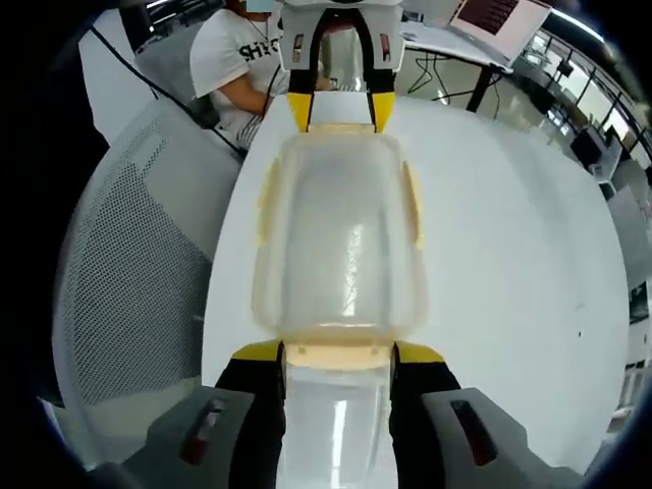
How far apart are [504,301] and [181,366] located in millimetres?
413

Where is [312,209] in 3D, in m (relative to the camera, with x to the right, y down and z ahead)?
(-0.021, -0.038, 0.207)

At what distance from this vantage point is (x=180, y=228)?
22.1 centimetres

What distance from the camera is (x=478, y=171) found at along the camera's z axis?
0.910 ft

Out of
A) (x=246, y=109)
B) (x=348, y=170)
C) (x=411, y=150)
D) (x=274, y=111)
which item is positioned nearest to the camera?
(x=348, y=170)

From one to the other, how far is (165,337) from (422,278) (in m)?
0.307

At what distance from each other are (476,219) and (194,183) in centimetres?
37.8

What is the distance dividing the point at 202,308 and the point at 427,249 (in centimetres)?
29.2

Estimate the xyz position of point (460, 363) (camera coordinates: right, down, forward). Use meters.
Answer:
(0.138, 0.126, 0.182)

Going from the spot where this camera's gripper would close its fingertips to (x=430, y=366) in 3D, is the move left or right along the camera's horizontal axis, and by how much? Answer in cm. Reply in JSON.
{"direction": "right", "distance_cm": 3.0}

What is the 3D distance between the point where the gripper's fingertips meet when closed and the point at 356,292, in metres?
0.052

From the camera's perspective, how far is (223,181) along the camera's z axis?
27.4 cm

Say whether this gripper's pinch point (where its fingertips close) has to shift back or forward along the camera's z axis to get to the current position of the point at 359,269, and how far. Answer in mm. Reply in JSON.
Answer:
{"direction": "forward", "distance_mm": 57}

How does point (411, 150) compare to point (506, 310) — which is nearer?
point (506, 310)

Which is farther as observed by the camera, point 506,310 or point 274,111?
point 274,111

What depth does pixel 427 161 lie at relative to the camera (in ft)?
0.925

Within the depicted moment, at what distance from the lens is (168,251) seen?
0.673 feet

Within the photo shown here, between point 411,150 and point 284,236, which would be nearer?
point 284,236

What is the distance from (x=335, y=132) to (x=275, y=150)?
159 mm

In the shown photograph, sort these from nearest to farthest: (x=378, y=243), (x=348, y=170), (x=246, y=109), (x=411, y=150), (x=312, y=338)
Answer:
(x=312, y=338) → (x=378, y=243) → (x=348, y=170) → (x=411, y=150) → (x=246, y=109)

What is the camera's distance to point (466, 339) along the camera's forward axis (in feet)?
0.627

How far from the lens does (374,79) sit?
5.32 inches

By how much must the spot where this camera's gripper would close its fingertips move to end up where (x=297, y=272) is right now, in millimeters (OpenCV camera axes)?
(-42, -34, 56)

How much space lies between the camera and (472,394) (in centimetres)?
5.1

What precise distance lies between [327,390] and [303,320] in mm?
86

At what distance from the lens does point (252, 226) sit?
249 millimetres

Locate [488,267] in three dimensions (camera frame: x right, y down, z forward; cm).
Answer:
(19.3, 2.4, 22.0)
